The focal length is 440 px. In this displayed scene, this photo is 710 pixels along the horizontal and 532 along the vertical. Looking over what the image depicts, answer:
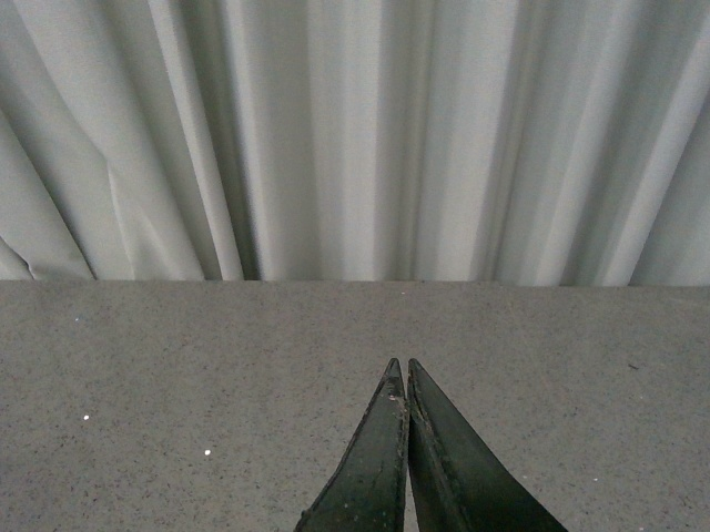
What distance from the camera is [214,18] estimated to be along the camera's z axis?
468 millimetres

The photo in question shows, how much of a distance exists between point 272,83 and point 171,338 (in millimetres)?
316

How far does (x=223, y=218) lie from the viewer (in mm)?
573

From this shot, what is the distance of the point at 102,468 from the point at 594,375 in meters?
0.48

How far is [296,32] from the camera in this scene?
483 millimetres

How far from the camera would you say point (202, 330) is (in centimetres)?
53.0

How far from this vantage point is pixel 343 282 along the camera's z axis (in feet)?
2.02

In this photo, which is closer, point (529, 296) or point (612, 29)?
point (612, 29)

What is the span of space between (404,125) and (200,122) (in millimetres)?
240

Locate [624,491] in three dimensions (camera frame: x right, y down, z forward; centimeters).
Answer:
(21.7, 17.9, 35.4)

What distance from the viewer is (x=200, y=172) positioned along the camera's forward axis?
53.0 centimetres

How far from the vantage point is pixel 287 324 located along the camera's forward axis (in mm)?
538

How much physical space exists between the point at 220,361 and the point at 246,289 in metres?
0.14

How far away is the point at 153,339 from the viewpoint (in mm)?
518

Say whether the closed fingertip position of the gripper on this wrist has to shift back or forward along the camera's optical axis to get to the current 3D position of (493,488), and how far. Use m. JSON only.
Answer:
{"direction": "back", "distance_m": 0.037}

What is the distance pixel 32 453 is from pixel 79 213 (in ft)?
1.04

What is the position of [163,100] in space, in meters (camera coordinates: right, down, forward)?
(-0.222, -0.198, 0.508)

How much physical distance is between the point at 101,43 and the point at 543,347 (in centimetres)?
57.1

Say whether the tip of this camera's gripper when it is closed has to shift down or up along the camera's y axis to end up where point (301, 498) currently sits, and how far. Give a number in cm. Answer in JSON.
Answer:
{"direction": "down", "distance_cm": 15.9}

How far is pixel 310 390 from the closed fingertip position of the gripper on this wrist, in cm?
36.5

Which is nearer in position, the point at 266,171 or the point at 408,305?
the point at 266,171

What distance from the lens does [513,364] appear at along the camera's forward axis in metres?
0.48

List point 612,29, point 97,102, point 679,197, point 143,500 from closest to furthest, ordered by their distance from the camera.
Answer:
point 143,500 < point 612,29 < point 97,102 < point 679,197

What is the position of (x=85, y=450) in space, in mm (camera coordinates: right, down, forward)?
(-241, 161, 392)

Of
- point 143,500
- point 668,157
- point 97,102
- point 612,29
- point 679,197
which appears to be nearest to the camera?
point 143,500

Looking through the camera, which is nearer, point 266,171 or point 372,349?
point 372,349

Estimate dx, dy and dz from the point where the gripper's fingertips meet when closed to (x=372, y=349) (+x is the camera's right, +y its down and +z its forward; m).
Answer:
(0.011, 0.066, 0.397)
